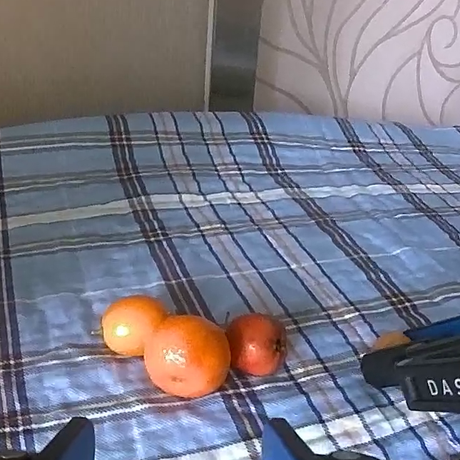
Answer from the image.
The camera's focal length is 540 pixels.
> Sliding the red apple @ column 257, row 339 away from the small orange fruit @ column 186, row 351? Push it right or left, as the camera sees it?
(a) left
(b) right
b
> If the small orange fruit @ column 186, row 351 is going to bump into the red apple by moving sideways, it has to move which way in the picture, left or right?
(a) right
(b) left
a
